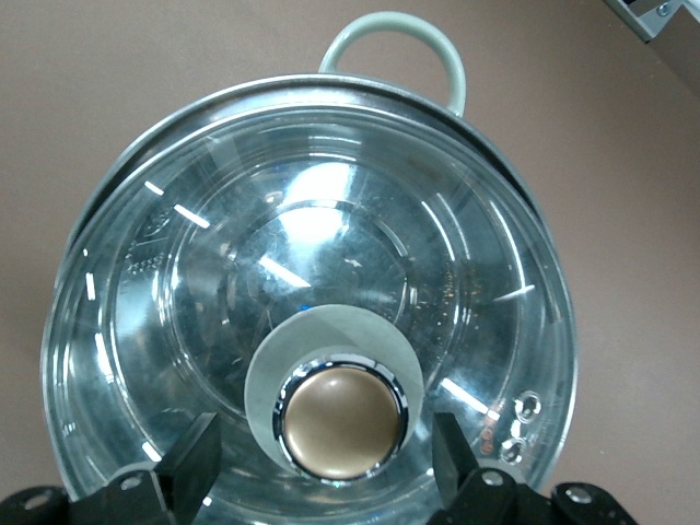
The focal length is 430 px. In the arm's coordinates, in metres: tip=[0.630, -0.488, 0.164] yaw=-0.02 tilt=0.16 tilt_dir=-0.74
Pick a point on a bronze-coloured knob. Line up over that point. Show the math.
Bronze-coloured knob: at (340, 421)
Where the gripper would land: (326, 427)
Gap right in the picture: about 0.003 m
Gap up in the picture: about 0.019 m
Picture right, in the arm's axes = (cos(yaw), sin(yaw)) = (cos(-0.02), sin(-0.02)) = (1.000, -0.020)
Picture up, in the arm's axes = (-sin(yaw), cos(yaw)) = (0.020, 1.000)
Move = gap right * picture right + gap up * picture up = 0.003 * (1.000, -0.020) + 0.019 * (0.020, 1.000) = (0.003, 0.019) m
Target = tip + move = (0.630, -0.488) + (0.003, 0.019) = (0.633, -0.469) m
Length of the move = sqrt(0.003^2 + 0.019^2) = 0.019 m
Lined up to begin with (within 0.02 m)? 0.019 < 0.02, so yes
